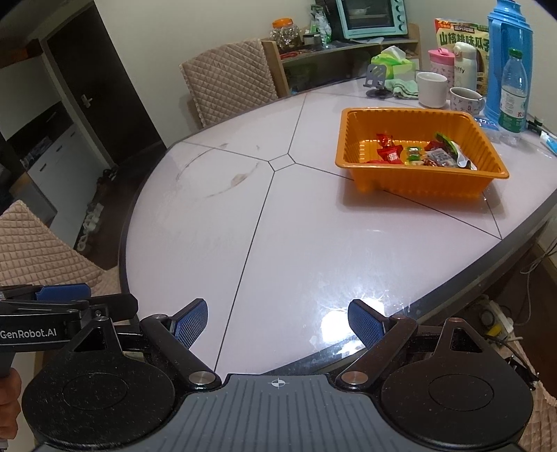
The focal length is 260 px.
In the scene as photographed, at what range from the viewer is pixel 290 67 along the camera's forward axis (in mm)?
1371

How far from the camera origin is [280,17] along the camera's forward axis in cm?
110.5

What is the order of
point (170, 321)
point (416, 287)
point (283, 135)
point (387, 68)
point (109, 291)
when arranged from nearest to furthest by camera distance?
point (170, 321)
point (416, 287)
point (283, 135)
point (387, 68)
point (109, 291)

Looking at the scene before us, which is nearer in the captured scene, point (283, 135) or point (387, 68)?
point (283, 135)

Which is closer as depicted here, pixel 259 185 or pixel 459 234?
pixel 459 234

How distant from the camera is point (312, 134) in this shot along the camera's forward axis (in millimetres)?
564

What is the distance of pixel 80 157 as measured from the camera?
217.6 centimetres

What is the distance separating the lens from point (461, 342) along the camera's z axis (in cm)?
6.9

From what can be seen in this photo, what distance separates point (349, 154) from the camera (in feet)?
1.31

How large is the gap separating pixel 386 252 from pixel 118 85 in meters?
3.17

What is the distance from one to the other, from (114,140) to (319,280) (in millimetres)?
3317

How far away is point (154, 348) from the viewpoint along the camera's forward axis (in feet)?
0.24

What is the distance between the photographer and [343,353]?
0.26 meters

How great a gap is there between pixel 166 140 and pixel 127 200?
980 millimetres

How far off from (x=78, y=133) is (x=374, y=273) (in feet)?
10.96

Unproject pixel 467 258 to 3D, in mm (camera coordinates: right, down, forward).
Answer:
(254, 24, 282)

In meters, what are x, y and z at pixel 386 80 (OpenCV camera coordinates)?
(0.328, -0.486, 0.635)

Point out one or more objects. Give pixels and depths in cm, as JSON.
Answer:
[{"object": "snacks", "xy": [442, 158], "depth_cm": 37.4}, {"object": "orange tray", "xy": [418, 184], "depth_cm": 35.5}, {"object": "pale table", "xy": [243, 216], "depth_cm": 44.1}]
